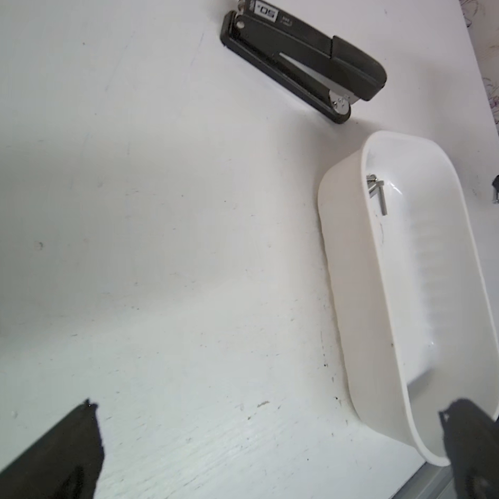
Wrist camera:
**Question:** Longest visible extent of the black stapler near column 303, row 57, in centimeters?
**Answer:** approximately 14.3 centimeters

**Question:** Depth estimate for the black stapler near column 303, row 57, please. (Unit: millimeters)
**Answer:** approximately 313 millimeters

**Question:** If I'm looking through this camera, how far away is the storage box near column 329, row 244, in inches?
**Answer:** approximately 12.2 inches

